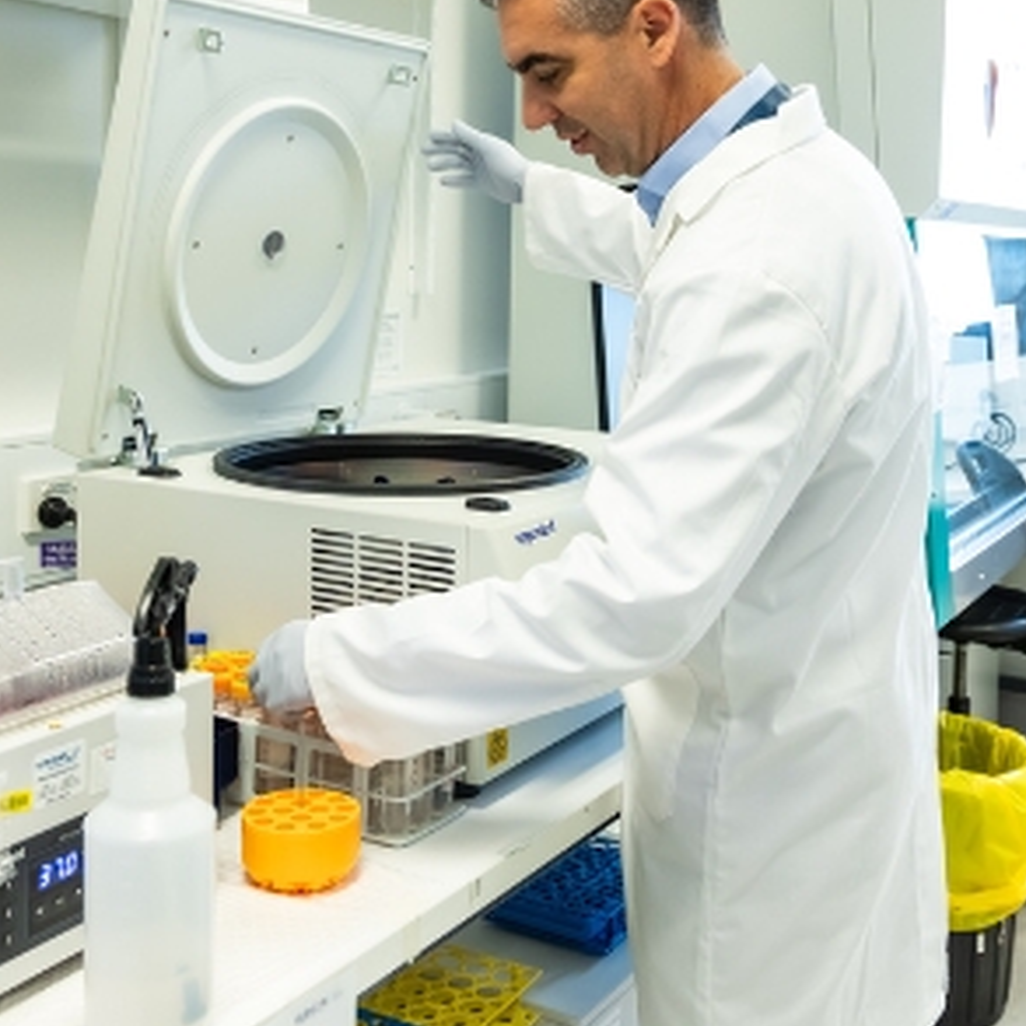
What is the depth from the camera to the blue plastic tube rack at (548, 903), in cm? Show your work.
Opposite edges: (487, 913), (625, 913)
True size across the line of sight ≈ 15.4 cm
Size in pixels = 625 - 487 = 138 px
Focal length ≈ 1430 px
Distance = focal length · true size / size in pixels = 1430 · 15.4 / 138 = 159.6 cm
